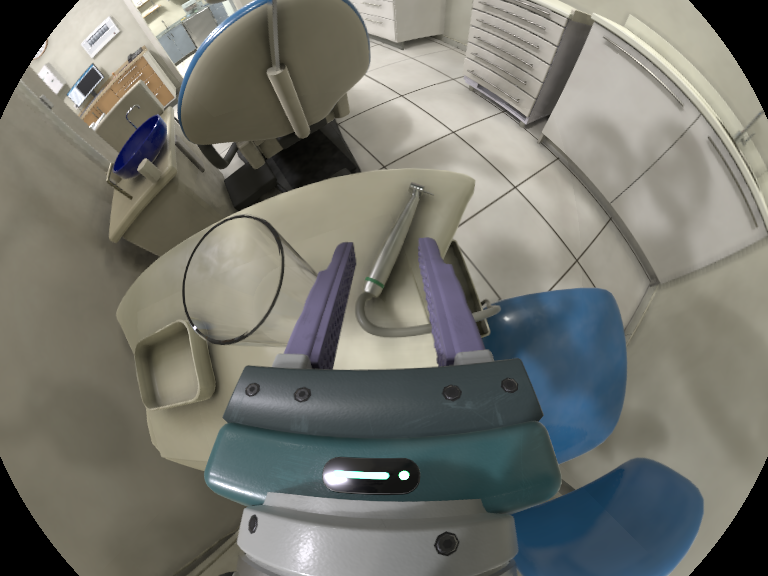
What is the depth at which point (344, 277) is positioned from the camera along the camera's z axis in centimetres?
13.1

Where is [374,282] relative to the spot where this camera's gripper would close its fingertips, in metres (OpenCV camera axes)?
(-0.010, 0.020, 0.050)

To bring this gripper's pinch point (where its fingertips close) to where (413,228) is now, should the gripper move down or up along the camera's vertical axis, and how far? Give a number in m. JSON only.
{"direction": "up", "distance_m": 0.035}

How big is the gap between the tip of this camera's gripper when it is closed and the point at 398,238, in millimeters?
65

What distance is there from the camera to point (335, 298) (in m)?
0.111

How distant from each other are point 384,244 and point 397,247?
12 mm

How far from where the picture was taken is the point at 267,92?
16.70 inches

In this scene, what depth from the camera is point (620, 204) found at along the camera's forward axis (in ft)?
2.681

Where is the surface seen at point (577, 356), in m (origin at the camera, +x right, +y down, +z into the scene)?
(0.387, 0.137, 0.389)

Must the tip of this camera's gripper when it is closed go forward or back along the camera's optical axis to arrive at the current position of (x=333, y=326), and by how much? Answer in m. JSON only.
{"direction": "back", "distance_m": 0.065}

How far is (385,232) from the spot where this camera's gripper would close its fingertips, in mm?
86

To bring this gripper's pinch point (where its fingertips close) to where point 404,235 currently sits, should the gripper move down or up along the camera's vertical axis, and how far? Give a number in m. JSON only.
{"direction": "up", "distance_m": 0.024}

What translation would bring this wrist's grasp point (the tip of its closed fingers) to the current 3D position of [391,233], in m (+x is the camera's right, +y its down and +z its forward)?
(0.005, -0.026, 0.062)

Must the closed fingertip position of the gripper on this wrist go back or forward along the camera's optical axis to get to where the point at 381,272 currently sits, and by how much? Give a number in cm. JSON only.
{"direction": "forward", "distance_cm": 5.2}

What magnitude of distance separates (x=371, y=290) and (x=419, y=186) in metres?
0.118

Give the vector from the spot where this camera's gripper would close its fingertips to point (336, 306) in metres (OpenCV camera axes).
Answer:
(-0.023, 0.033, -0.056)

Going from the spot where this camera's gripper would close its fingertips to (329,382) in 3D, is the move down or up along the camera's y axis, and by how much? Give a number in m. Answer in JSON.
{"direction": "down", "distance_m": 0.049}

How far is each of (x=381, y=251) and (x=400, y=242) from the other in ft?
0.065

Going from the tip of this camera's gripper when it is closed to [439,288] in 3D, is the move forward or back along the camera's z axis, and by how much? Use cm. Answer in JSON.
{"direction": "back", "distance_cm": 5.7}

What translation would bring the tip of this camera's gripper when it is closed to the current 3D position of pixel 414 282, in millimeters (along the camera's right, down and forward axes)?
(26, 19, 66)
